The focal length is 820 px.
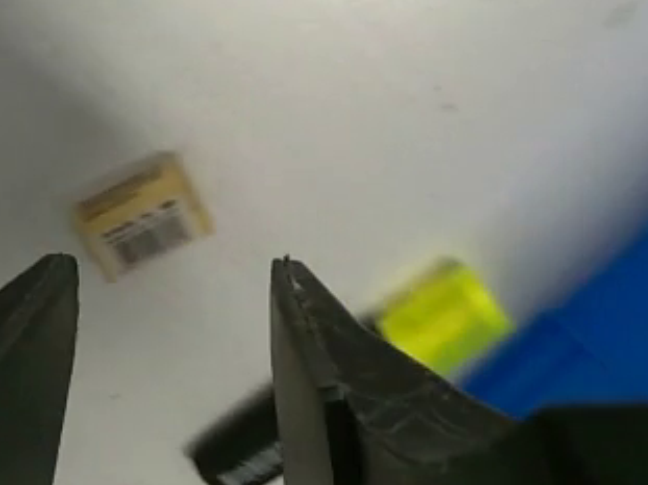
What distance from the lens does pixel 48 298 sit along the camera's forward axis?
129mm

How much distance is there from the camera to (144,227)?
214 millimetres

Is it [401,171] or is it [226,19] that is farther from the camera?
[401,171]

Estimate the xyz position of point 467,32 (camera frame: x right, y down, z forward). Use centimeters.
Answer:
(3.8, -5.7, 22.6)

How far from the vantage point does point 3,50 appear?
19.4cm

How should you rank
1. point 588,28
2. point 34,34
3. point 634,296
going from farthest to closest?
point 634,296 → point 588,28 → point 34,34

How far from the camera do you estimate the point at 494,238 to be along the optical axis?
0.259m

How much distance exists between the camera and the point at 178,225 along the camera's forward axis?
0.216 m

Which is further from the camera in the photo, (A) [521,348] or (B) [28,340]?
(A) [521,348]

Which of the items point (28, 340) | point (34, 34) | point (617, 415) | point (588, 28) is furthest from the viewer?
point (588, 28)

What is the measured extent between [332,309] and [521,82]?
0.142m

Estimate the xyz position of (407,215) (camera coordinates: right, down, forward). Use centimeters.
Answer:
(2.4, -0.8, 24.7)

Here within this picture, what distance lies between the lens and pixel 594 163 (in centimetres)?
25.6

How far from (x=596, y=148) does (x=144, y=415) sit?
0.159m

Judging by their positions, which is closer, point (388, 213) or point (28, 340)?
point (28, 340)

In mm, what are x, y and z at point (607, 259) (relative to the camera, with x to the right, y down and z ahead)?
(88, 5, 273)

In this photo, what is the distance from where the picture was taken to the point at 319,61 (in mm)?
218

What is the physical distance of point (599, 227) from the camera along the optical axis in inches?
10.51

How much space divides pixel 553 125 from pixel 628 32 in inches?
1.27

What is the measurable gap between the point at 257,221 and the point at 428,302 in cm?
5.8

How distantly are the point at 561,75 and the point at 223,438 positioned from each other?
14.7 centimetres

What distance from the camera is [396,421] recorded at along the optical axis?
7.9 centimetres

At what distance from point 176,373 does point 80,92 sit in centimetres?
9.3
